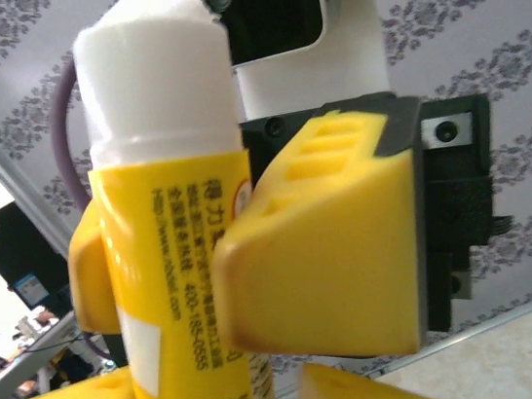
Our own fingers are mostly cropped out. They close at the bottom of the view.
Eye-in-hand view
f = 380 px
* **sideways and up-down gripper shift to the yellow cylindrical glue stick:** Left: 1 cm; up: 6 cm
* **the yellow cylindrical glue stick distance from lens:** 5 cm
